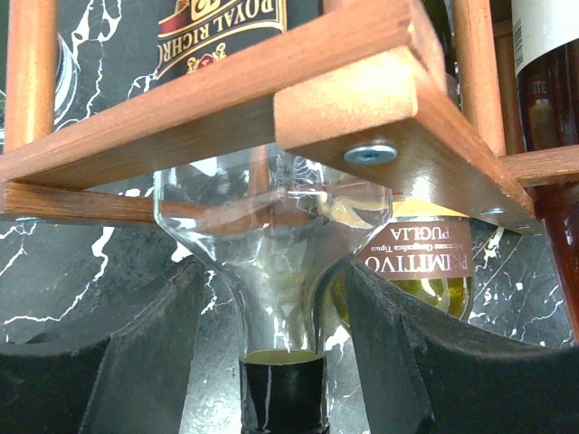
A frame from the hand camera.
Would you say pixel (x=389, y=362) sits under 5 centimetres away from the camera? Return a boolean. false
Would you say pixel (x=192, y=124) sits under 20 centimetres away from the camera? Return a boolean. true
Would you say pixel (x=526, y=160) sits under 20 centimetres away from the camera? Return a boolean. true
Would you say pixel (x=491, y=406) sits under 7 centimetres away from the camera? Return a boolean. true
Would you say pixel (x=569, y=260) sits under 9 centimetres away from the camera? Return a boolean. false
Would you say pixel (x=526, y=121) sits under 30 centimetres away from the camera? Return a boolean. true
